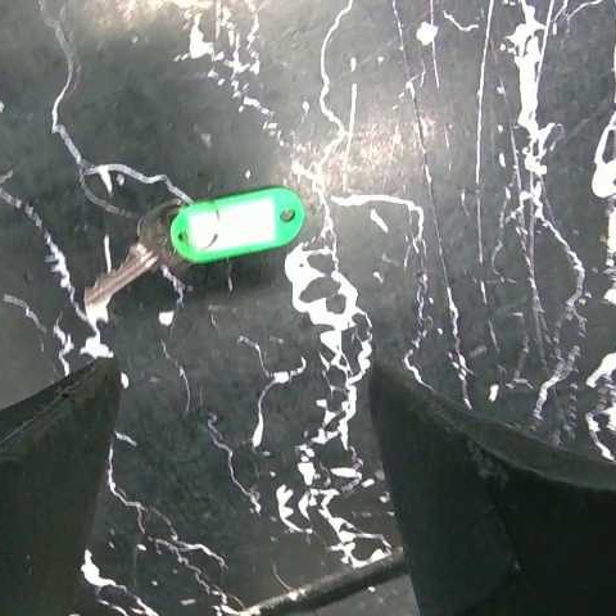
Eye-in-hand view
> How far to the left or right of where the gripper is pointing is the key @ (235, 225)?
left: 0.3 cm
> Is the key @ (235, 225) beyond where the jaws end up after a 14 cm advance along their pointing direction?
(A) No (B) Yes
A
